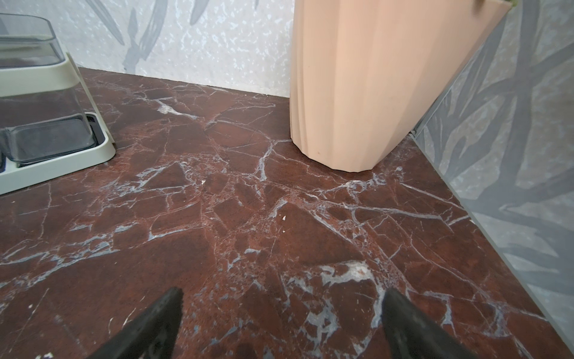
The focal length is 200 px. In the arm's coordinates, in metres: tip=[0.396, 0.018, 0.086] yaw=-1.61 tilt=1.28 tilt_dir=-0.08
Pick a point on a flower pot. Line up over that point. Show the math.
Flower pot: at (379, 54)
Where the gripper would land: (266, 336)
Gap right in the picture: about 0.073 m
Gap up in the picture: about 0.157 m
Picture right, in the arm's axes = (cos(yaw), sin(yaw)) = (cos(-1.61), sin(-1.61)) = (-0.039, -0.999)
Picture up, in the arm's axes = (-sin(yaw), cos(yaw)) = (0.999, -0.039)
Move = gap right * picture right + gap up * picture up = 0.073 * (-0.039, -0.999) + 0.157 * (0.999, -0.039) = (0.154, -0.079) m
Target = tip + move = (0.396, 0.018) + (0.154, -0.079) = (0.550, -0.061) m
Length of the move = sqrt(0.154^2 + (-0.079)^2) = 0.173 m
Lined up before the move (within 0.02 m)? 0.173 >= 0.02, so no
